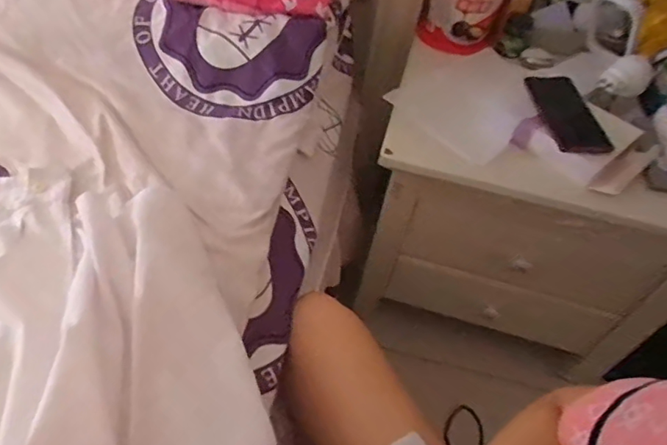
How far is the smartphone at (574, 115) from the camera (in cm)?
79.5
